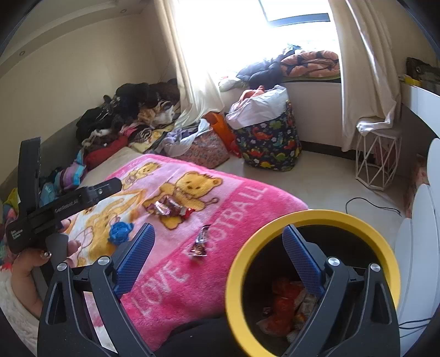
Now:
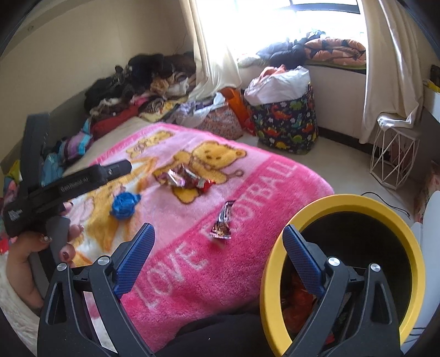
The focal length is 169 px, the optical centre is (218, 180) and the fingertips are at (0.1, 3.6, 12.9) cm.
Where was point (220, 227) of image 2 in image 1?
[198, 247]
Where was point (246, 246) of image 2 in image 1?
[220, 261]
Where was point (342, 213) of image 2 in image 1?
[311, 226]
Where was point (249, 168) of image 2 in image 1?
[223, 195]
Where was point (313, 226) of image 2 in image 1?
[275, 241]
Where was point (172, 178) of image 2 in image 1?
[159, 208]
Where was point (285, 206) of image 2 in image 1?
[254, 226]
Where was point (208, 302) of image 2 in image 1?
[191, 308]
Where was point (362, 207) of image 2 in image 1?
[332, 220]
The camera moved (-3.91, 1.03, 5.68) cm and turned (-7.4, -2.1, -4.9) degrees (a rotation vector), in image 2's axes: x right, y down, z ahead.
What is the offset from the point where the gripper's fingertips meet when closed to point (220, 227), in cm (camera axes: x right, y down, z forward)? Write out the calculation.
Match in image 1: (198, 247)
Lens distortion: too large to triangulate
Estimated depth: about 25.5 cm
Right of the camera: about 0.3 cm
Down from the camera: about 7.3 cm
Offset = (right, down, depth) - fingertips = (0.3, 7.3, 25.5) - (0.1, 3.6, 12.9) = (0.2, 3.7, 12.6) cm
Between the fingers? no
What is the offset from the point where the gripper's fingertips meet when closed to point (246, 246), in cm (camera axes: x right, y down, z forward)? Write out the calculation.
Match in image 1: (220, 261)
Lens distortion: too large to triangulate
Estimated depth: about 23.4 cm
Right of the camera: about 4.1 cm
Down from the camera: about 9.7 cm
Offset = (right, down, depth) - fingertips = (4.1, 9.7, 23.4) - (0.1, 3.6, 12.9) = (4.0, 6.1, 10.5) cm
Between the fingers? no
